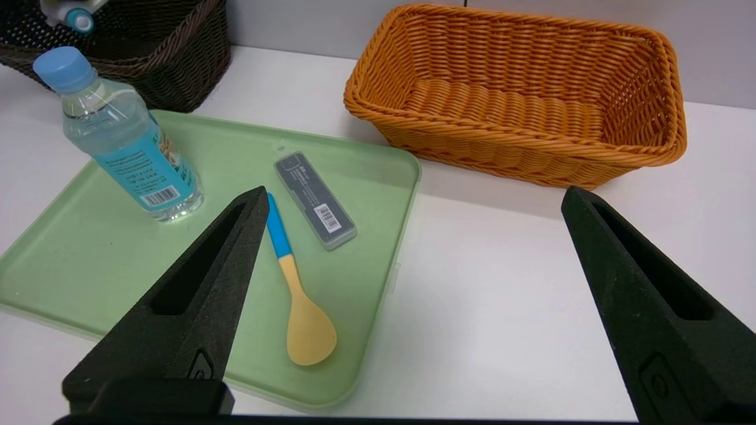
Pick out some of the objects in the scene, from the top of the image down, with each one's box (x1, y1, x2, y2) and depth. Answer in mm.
dark brown wicker basket: [0, 0, 230, 112]; 411 mm
orange wicker basket: [344, 4, 686, 189]; 449 mm
clear water bottle: [33, 47, 204, 221]; 301 mm
green tray: [0, 111, 421, 408]; 386 mm
gray rectangular box: [274, 152, 357, 250]; 367 mm
wooden spoon: [267, 193, 337, 365]; 315 mm

